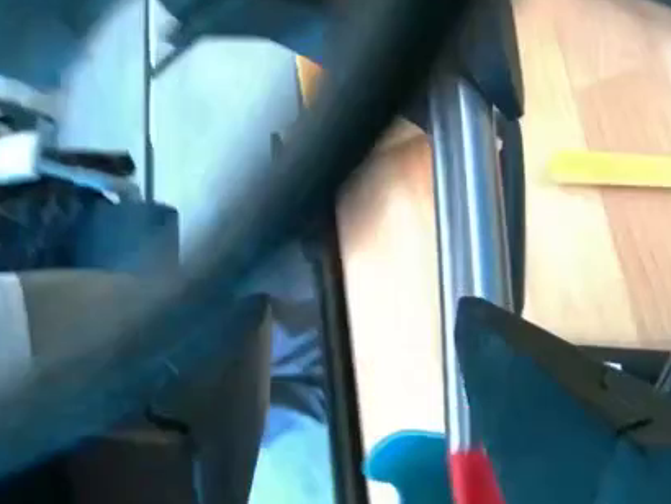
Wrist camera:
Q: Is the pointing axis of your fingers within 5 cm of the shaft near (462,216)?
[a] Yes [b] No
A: a
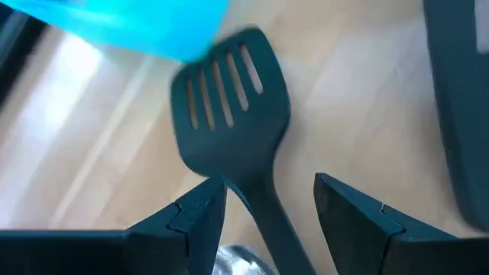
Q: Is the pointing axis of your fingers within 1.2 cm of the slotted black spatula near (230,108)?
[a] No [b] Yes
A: a
